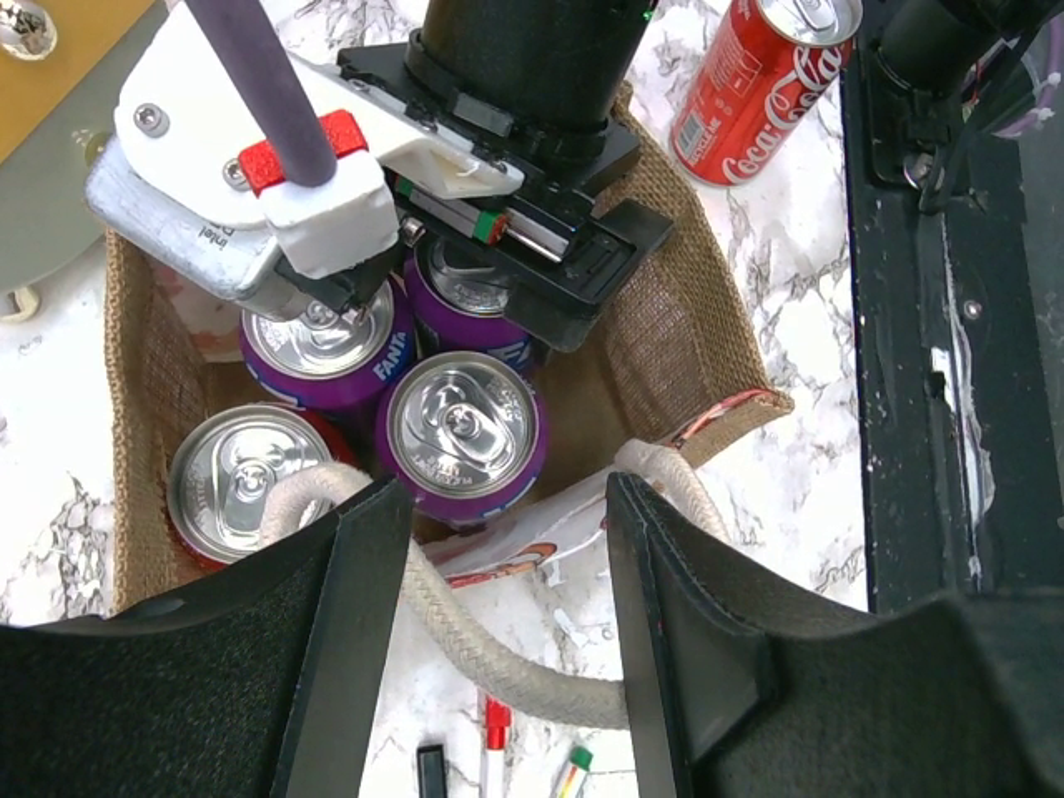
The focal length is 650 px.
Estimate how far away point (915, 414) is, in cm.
39.1
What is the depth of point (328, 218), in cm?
9.3
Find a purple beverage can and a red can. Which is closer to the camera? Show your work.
Purple beverage can: at (459, 424), depth ≈ 23.3 cm
Red can: at (777, 54), depth ≈ 30.7 cm
Compare the depths: 23.3 < 30.7
Closer to the camera: purple beverage can
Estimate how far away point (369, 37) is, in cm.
40.3
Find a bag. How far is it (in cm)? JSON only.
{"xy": [667, 369], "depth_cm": 25.7}
